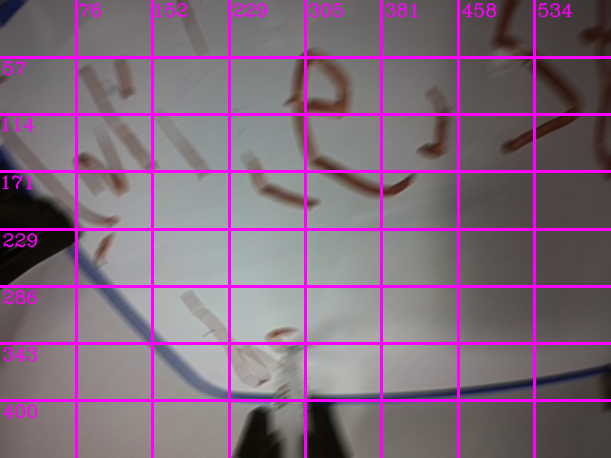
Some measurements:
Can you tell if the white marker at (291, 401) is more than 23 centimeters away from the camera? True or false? False
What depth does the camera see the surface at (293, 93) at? 9.0 centimeters
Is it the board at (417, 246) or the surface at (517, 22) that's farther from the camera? The board at (417, 246)
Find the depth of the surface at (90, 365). 29.1 centimeters
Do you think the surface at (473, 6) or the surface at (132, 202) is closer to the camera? The surface at (473, 6)
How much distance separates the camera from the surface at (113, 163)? 11.5 centimeters
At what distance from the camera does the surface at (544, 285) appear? 11.2 centimeters
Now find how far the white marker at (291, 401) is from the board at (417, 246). 5.7 centimeters
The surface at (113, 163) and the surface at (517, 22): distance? 11.8 centimeters
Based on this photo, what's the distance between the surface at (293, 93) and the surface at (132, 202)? 6.9 centimeters
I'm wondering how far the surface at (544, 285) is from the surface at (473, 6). 8.9 centimeters
